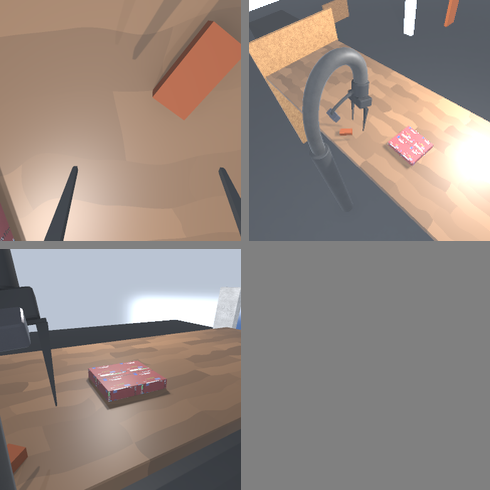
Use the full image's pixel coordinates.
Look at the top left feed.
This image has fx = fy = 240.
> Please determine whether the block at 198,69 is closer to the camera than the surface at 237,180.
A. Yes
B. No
A
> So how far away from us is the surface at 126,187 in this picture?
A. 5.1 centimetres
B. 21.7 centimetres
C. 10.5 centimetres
B
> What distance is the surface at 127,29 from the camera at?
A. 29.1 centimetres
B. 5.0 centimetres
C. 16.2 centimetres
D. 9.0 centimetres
C
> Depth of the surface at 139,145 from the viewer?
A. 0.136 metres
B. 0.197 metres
B
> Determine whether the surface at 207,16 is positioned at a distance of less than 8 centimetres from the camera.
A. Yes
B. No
B
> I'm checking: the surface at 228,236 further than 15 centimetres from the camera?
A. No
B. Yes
B
